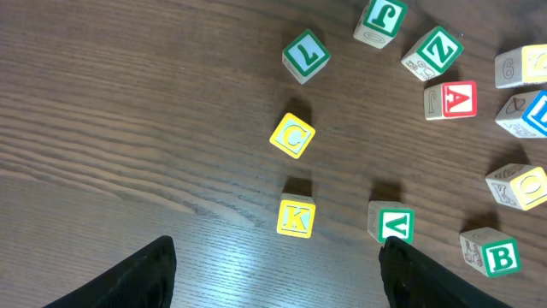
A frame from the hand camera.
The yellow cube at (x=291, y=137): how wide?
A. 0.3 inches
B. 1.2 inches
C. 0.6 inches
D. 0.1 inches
B. 1.2 inches
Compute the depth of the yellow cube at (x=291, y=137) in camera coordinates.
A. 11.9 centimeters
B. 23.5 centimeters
B. 23.5 centimeters
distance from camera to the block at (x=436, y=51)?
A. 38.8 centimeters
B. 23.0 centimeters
B. 23.0 centimeters
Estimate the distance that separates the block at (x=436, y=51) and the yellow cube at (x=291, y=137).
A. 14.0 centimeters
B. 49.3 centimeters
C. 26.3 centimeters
A. 14.0 centimeters
